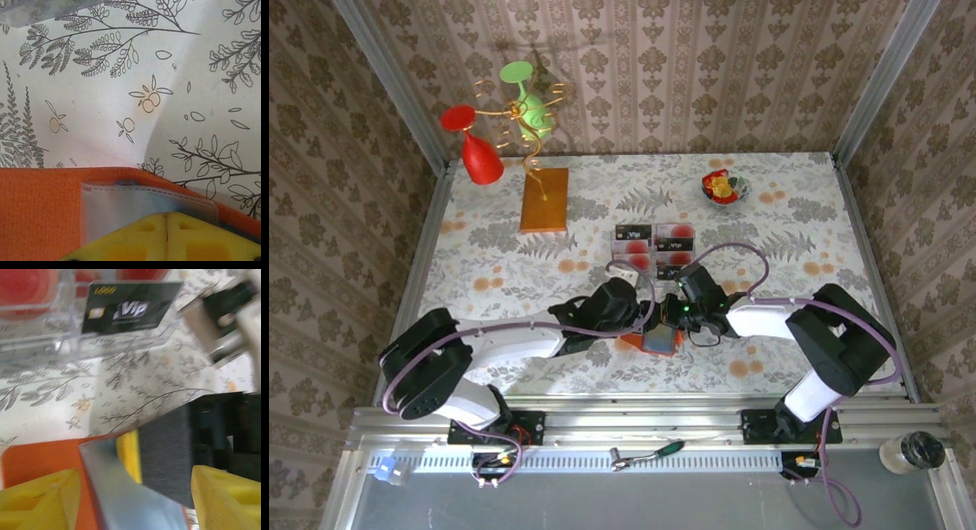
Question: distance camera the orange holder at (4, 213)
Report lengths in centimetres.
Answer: 10.5 cm.

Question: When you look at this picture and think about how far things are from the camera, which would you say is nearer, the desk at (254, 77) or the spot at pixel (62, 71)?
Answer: The desk at (254, 77).

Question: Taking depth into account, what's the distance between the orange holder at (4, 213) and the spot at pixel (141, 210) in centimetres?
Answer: 4.9 cm.

